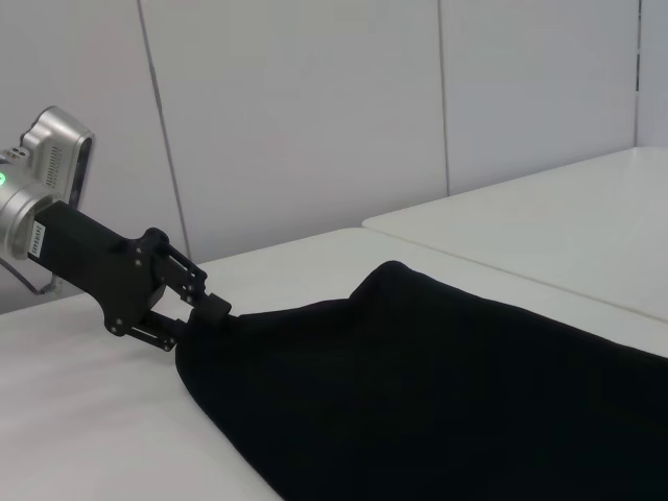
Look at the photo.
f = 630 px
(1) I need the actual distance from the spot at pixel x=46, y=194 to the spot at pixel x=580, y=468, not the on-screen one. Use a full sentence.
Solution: As the crow flies, the spot at pixel x=46, y=194 to the spot at pixel x=580, y=468 is 397 mm.
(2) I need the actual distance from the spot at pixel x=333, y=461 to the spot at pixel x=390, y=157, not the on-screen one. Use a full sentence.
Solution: As the crow flies, the spot at pixel x=333, y=461 to the spot at pixel x=390, y=157 is 615 mm.
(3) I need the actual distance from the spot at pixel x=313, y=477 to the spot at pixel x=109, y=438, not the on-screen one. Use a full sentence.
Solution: As the crow flies, the spot at pixel x=313, y=477 to the spot at pixel x=109, y=438 is 152 mm.
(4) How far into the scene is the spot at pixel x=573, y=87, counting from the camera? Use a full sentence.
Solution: The camera depth at the spot at pixel x=573, y=87 is 1019 mm.
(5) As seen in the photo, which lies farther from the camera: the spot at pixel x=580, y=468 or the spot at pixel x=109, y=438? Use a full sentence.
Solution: Of the spot at pixel x=580, y=468 and the spot at pixel x=109, y=438, the camera is farther from the spot at pixel x=109, y=438.
